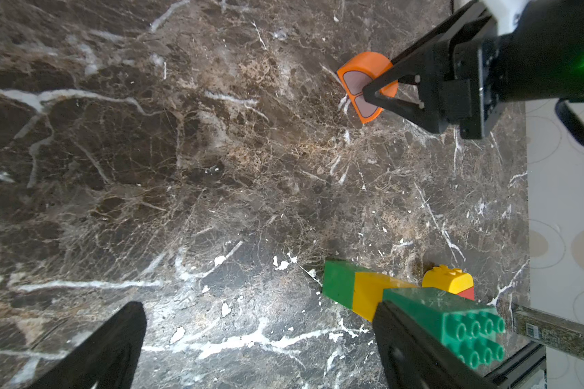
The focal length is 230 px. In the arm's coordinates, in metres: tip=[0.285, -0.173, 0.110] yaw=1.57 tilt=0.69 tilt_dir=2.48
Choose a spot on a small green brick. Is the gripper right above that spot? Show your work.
Small green brick: pixel (339, 270)
Spot straight below the gripper: (201, 259)
Gap right in the picture ~ 0.127 m
Gap up in the picture ~ -0.020 m
Picture right, in the arm's axes = (cos(yaw), sin(yaw)) = (cos(1.57), sin(1.57)) = (0.001, 1.000)
Picture up, in the arm's axes = (-sin(yaw), cos(yaw)) = (-1.000, 0.001)
Move = gap right * picture right + gap up * picture up = 0.127 * (0.001, 1.000) + (-0.020) * (-1.000, 0.001) = (0.020, 0.127) m
Goal = tip + move = (0.285, -0.173) + (0.020, 0.127) = (0.305, -0.046) m
Length of the move = sqrt(0.020**2 + 0.127**2) = 0.129 m
Lined up (within 0.02 m)? 0.129 >= 0.02, so no
